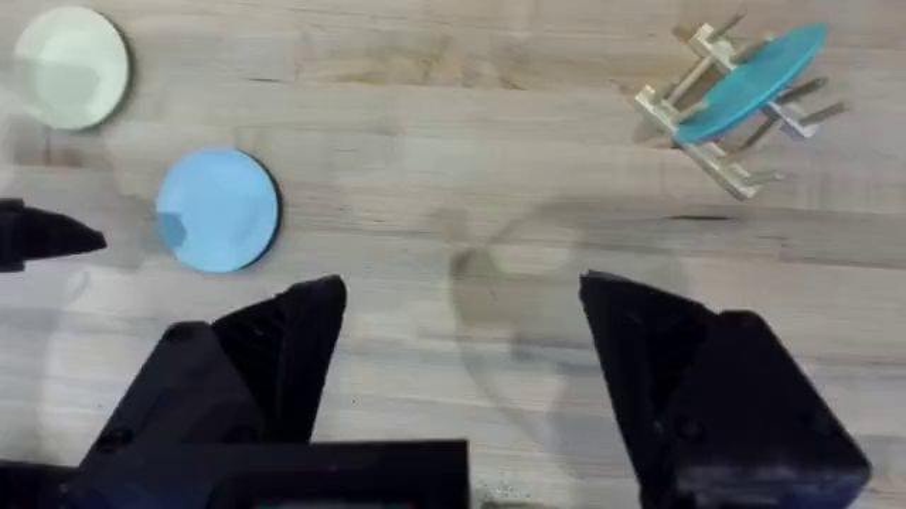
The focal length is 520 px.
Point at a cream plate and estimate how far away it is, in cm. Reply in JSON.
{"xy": [71, 67], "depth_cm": 48.5}
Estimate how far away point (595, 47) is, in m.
0.449
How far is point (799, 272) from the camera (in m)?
0.437
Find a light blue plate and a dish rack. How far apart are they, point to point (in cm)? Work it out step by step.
Light blue plate: pixel (217, 208), depth ≈ 47.5 cm
Dish rack: pixel (725, 168), depth ≈ 43.0 cm
Offset across the image ≈ 44.4 cm
Depth offset = 47.5 - 43.0 = 4.5 cm
Distance = √(offset across the image² + depth offset²) = √(44.4² + 4.5²) = 44.6 cm
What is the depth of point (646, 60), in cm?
44.5
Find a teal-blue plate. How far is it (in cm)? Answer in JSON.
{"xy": [749, 82], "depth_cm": 36.8}
